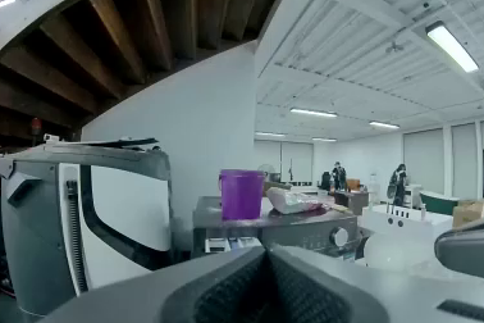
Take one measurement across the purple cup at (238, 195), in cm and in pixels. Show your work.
Physical span ≈ 14.1 cm
Edge pixels: (220, 195), (261, 195)
Apparent span = 261 − 220 = 41 px
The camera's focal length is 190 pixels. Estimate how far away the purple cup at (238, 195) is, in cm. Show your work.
Distance = focal length × physical span / apparent span = 190 × 14.1 / 41 = 65.3 cm
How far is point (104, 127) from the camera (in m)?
1.579
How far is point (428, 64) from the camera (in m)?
2.223
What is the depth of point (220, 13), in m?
1.367
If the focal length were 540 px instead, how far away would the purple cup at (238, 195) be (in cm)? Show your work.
Distance = focal length × physical span / apparent span = 540 × 14.1 / 41 = 185.7 cm
